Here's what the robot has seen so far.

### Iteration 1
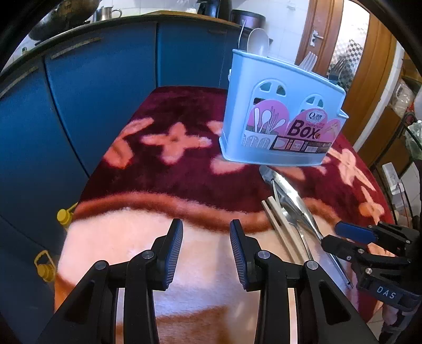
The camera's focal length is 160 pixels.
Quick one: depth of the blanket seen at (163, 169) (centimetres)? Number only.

19.1


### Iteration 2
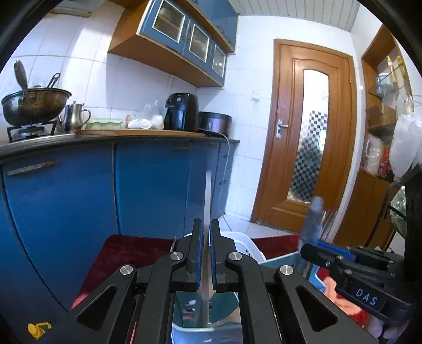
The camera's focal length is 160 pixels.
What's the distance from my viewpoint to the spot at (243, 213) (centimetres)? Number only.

165.4

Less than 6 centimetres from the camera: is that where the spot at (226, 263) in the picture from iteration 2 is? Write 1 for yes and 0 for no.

0

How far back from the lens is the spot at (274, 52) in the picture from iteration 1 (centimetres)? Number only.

107.3

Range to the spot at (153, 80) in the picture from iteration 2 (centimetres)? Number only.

104.9

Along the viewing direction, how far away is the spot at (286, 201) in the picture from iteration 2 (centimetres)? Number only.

143.1

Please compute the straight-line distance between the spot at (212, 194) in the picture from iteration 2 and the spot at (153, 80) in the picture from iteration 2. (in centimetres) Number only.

102.9

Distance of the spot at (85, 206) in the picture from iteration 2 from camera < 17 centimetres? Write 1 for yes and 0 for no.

0

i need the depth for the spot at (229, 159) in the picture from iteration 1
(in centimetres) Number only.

22.0

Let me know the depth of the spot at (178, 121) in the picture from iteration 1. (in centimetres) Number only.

27.2

